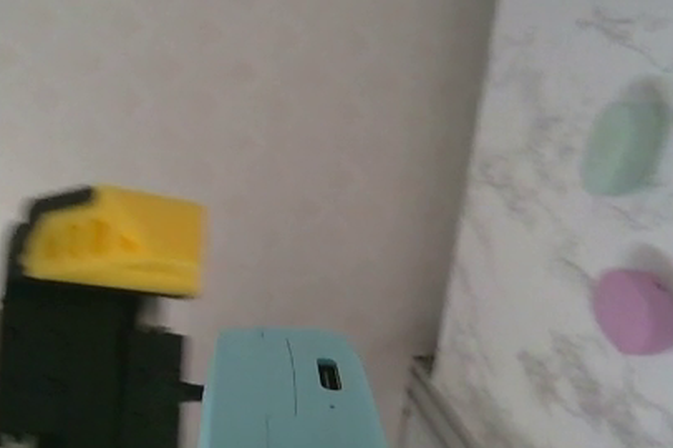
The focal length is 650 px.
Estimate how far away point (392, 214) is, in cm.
72.8
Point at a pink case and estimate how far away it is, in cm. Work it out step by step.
Location: (637, 311)
Endpoints: (639, 271), (639, 354)
Size in pixels = 354 − 271 = 83 px
Actual size ≈ 4.9 cm
Depth = focal length × actual size ÷ size in pixels = 650 × 4.9 ÷ 83 = 38.4 cm
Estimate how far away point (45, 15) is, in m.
0.59
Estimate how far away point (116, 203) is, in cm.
17.5
